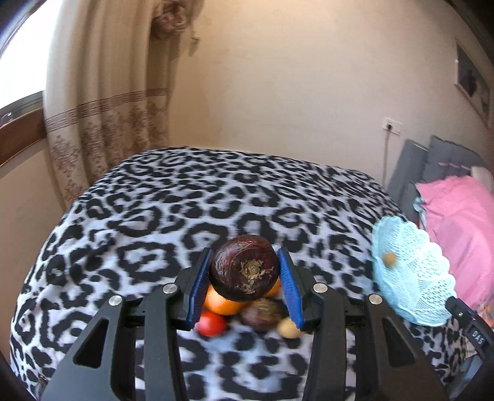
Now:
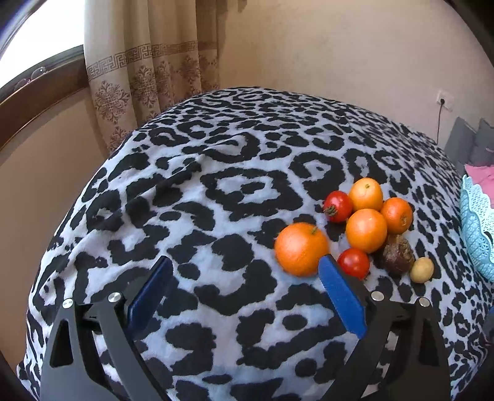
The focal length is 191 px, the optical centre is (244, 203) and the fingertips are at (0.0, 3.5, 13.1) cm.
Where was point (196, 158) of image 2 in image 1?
[113, 234]
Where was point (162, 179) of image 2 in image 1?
[91, 250]
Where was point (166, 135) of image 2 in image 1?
[97, 208]
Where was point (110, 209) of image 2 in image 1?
[60, 269]
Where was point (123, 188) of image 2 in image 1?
[67, 254]
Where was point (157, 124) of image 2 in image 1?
[93, 195]
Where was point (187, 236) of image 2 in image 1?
[105, 293]
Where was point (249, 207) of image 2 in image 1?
[144, 274]
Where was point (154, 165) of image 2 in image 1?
[87, 236]
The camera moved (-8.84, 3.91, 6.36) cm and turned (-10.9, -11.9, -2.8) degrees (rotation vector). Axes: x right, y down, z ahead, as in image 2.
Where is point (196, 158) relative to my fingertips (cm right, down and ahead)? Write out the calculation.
Match in image 1: (113, 234)
Lens distortion: too large to triangulate
Depth by eye ≈ 19.8 cm
Right of the camera ≈ -5.3 cm
Down from the camera ≈ -4.9 cm
From the fingertips = (right, down, depth) − fingertips = (-5.3, -4.9, 19.8) − (0.0, 3.5, 13.1) = (-5.3, -8.4, 6.7) cm
Between the fingers? no
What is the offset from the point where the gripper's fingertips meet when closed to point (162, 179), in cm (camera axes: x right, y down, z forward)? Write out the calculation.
Match in image 1: (91, 250)
Lens distortion: too large to triangulate
Depth by eye ≈ 18.5 cm
Right of the camera ≈ -8.6 cm
Down from the camera ≈ -2.6 cm
From the fingertips = (right, down, depth) − fingertips = (-8.6, -2.6, 18.5) − (0.0, 3.5, 13.1) = (-8.6, -6.1, 5.4) cm
Between the fingers? no
